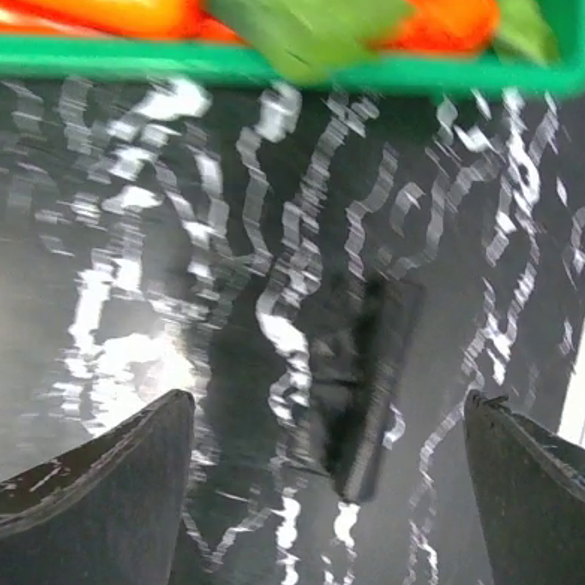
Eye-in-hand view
To shove the orange vegetable at column 138, row 2 toward the middle of the image, which side of it do you press on, left or right?
left
From the camera's view, if a tape measure were pulled out from the orange vegetable at column 138, row 2 to reach the gripper, which way would it extend, right or left?
right
After a horizontal flip of this frame, like a selfie preview, where would the green tray at column 573, row 2 appear: right or left?
left
